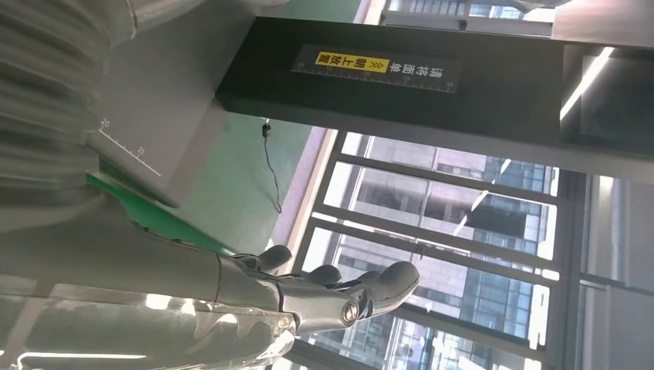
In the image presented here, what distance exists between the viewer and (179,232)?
455mm
